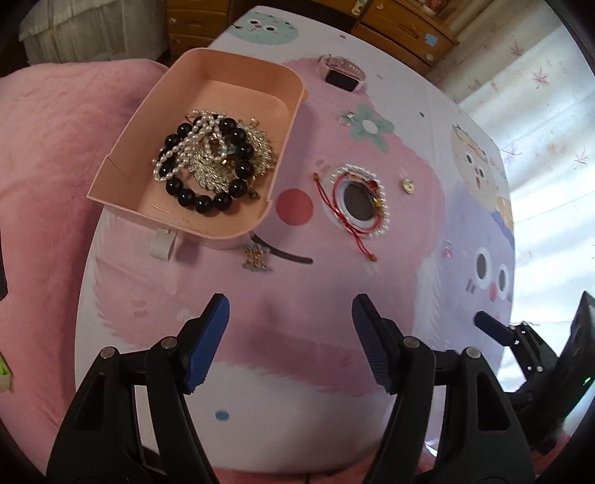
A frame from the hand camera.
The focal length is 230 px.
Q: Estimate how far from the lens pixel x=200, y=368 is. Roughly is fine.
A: Its depth is about 3 inches.
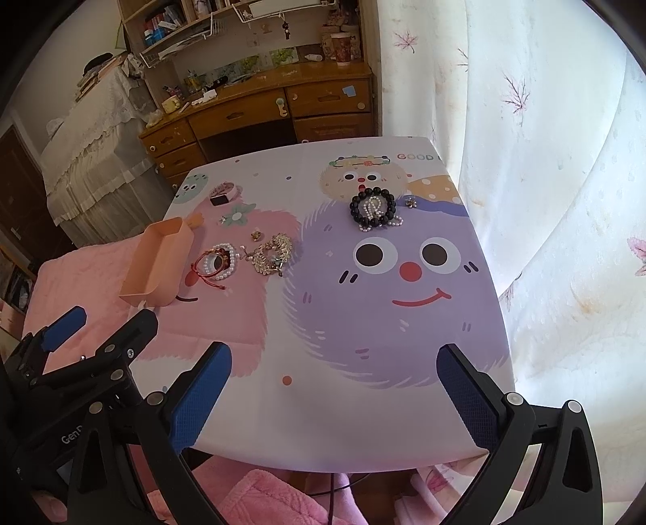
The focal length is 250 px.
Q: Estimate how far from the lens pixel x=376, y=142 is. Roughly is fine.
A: Its depth is about 22 inches.
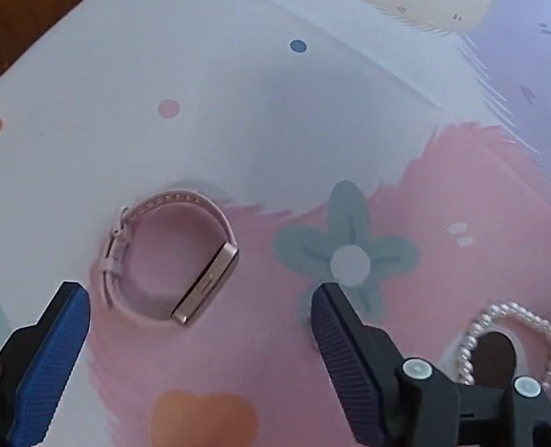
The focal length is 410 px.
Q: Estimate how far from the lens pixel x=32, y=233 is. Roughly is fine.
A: Its depth is about 8 inches.
